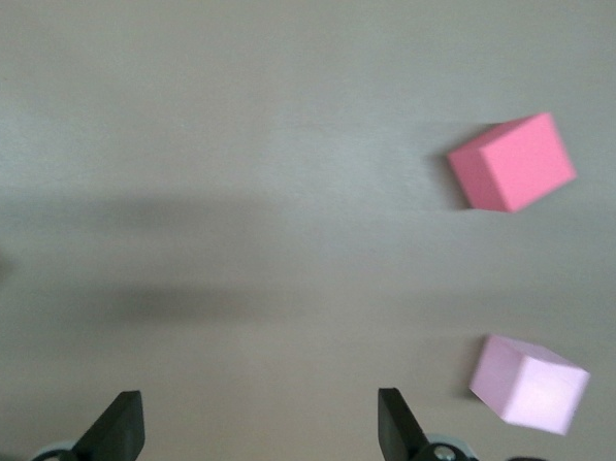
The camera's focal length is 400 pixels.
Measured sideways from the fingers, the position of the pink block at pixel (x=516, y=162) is 19.5 cm right.
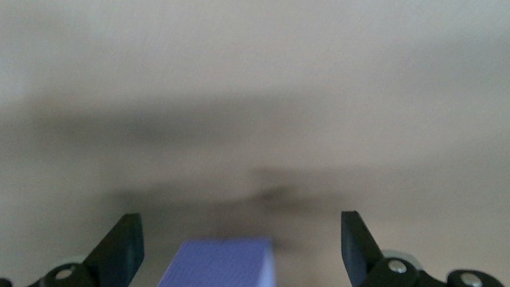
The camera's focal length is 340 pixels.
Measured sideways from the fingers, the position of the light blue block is 1.7 cm left.
